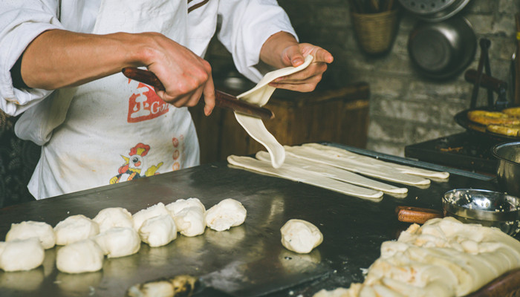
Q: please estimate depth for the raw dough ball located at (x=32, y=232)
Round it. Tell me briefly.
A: Roughly 3 ft.
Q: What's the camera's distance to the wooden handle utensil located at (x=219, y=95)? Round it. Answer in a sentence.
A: The wooden handle utensil located at (x=219, y=95) sits about 4 ft away.
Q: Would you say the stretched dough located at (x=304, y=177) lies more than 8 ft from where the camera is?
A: No
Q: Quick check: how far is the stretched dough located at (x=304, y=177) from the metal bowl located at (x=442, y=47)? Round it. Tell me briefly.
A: Roughly 3 ft in a straight line.
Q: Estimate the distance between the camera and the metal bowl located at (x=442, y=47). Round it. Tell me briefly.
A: About 7 ft.
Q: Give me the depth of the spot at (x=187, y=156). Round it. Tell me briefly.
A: Looks like 5 ft.
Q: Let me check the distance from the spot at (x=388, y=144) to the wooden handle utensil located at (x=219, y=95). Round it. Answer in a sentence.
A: I'd say 4 ft.
